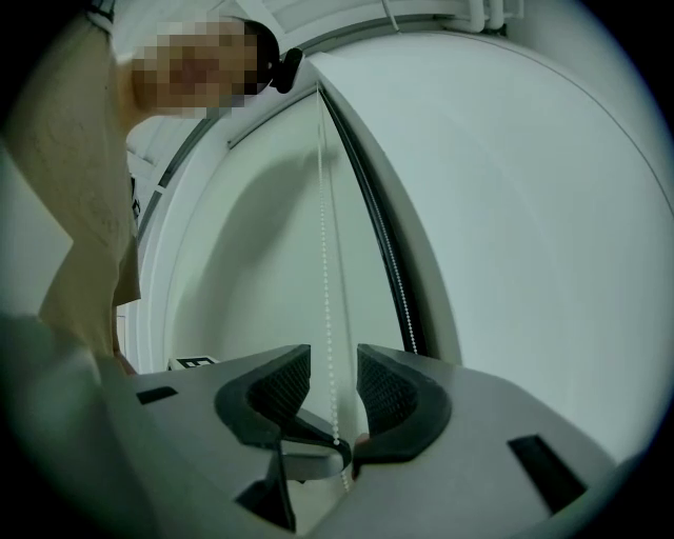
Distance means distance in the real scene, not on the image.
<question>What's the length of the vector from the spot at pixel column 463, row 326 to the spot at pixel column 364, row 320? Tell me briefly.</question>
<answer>Estimated: 0.135 m.</answer>
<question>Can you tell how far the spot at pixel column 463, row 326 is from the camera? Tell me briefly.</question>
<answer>Around 0.079 m.</answer>
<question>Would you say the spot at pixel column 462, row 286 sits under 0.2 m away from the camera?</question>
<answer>yes</answer>
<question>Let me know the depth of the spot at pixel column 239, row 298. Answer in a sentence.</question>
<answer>It's about 0.302 m away.</answer>
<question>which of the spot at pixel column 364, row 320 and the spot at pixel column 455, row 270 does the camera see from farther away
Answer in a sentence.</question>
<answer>It would be the spot at pixel column 364, row 320.</answer>
